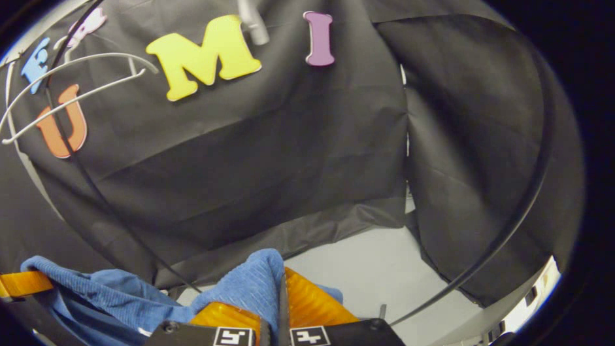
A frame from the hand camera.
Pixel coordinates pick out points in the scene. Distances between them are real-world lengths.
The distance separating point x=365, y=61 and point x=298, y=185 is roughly 681 millimeters.
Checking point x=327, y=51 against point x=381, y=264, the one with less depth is point x=327, y=51.
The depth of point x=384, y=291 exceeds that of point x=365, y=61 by 330 millimeters.
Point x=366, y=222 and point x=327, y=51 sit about 1129 millimeters from each other.
